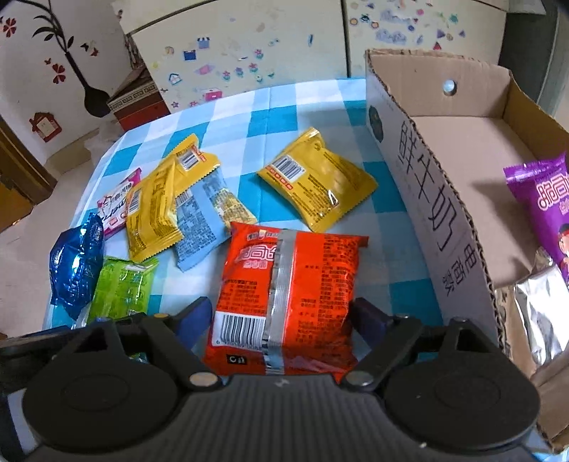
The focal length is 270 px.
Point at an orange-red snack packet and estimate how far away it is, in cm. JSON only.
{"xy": [287, 286], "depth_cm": 13.1}
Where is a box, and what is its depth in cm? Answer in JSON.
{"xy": [449, 121], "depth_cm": 22.0}
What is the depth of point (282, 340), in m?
0.12
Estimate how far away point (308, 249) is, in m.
0.14
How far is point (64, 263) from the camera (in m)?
0.17
